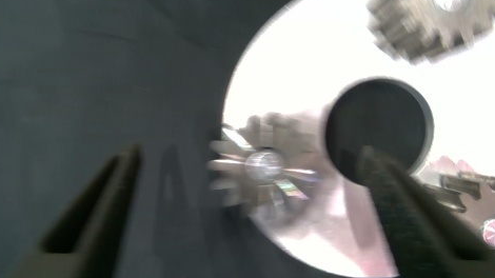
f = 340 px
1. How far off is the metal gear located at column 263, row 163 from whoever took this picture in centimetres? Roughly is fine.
16
